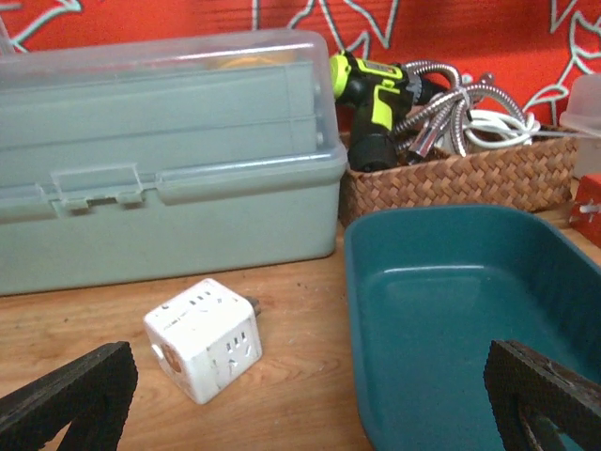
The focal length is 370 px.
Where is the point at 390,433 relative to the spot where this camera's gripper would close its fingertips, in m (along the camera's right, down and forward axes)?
(0.048, 0.086, 0.118)

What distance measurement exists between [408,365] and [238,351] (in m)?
0.119

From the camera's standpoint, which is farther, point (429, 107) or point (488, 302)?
point (429, 107)

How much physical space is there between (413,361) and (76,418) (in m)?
0.229

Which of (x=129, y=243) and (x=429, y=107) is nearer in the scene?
(x=129, y=243)

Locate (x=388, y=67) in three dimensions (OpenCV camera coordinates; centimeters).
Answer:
(10.4, -20.8, 46.5)

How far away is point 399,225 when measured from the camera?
0.335 meters

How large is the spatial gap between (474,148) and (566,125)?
0.560 ft

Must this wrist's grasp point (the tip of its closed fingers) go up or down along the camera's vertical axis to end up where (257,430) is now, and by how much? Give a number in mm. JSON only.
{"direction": "down", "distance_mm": 92}

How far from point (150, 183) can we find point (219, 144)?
68 mm

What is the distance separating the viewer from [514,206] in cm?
40.6

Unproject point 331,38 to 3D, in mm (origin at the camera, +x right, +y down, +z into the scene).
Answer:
(34, -260, 496)

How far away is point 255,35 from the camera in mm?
329

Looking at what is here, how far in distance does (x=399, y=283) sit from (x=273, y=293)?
0.384 ft

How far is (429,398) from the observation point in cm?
23.2

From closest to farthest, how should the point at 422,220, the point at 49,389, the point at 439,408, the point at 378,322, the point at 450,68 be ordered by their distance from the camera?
1. the point at 49,389
2. the point at 439,408
3. the point at 378,322
4. the point at 422,220
5. the point at 450,68

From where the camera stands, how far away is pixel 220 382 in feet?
0.816

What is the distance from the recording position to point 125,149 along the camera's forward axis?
0.306 m

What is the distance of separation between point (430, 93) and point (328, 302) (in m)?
0.325

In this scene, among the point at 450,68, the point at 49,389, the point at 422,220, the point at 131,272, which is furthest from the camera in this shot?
the point at 450,68

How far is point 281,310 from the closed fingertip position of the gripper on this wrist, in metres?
0.233

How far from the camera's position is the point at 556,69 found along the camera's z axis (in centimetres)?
53.3

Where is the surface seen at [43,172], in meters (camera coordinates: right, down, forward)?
(-0.225, -0.049, 0.309)

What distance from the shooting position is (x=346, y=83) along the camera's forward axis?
17.48 inches

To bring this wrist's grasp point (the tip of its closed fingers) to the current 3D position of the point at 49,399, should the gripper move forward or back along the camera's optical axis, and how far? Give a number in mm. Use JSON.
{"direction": "back", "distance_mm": 30}

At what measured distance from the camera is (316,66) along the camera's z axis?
0.295m

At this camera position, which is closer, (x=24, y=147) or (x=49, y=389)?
(x=49, y=389)
